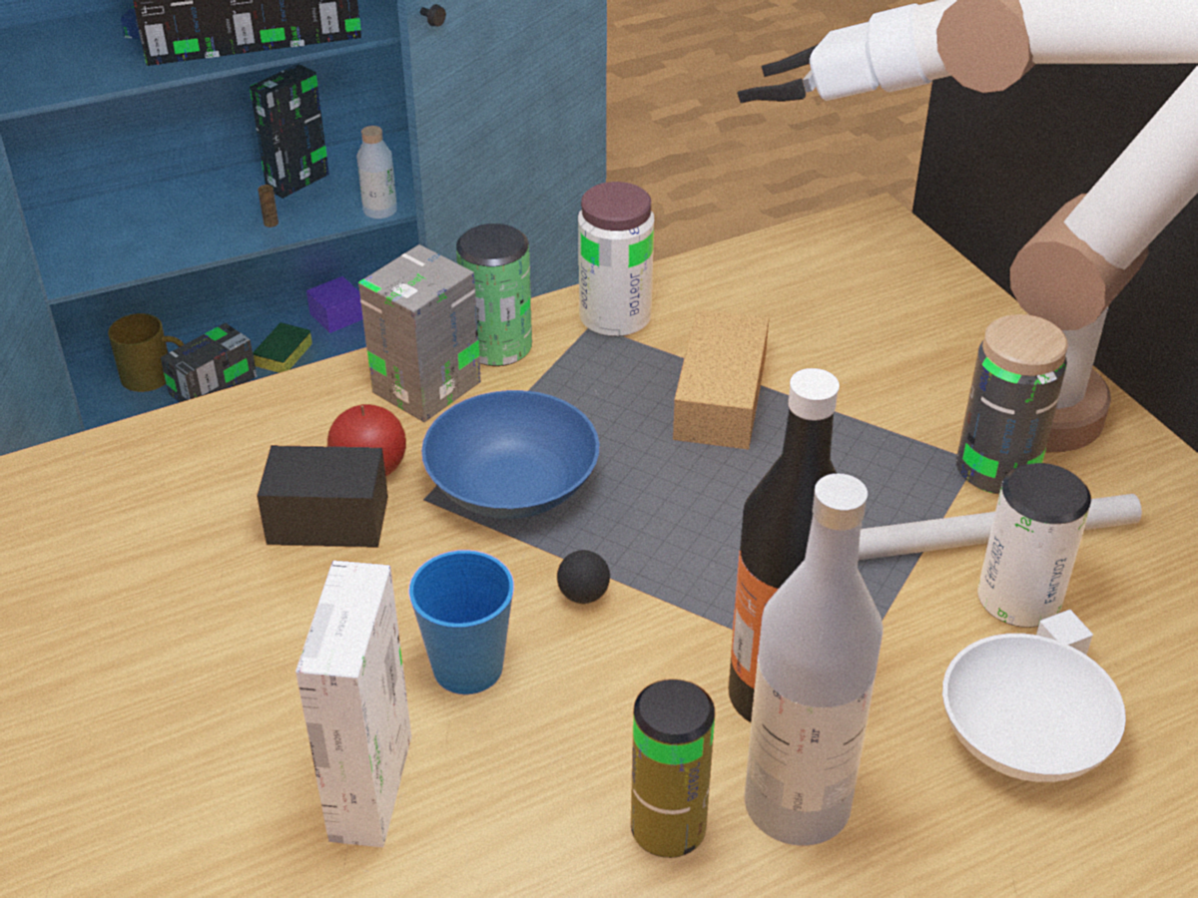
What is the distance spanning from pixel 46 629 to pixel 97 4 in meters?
1.321

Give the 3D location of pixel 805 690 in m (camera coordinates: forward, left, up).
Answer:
(0.987, -0.129, -0.151)

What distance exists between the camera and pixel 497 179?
225.1 centimetres

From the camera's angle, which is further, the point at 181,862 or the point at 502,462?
the point at 502,462

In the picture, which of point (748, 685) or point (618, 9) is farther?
point (618, 9)

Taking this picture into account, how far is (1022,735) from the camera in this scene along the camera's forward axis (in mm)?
1161

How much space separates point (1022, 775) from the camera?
1.100m

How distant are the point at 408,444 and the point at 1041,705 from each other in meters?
0.582

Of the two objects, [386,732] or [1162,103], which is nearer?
[386,732]

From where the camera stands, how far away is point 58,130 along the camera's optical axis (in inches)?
93.09

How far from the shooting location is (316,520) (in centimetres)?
129.1

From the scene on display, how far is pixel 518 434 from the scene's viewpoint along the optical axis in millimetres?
1396

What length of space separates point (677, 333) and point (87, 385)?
1.389 m

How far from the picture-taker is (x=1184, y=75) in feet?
4.401

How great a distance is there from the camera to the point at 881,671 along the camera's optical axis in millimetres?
1212

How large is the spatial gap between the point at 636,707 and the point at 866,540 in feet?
1.118

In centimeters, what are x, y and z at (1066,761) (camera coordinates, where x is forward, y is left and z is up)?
(114.1, -33.7, -22.6)
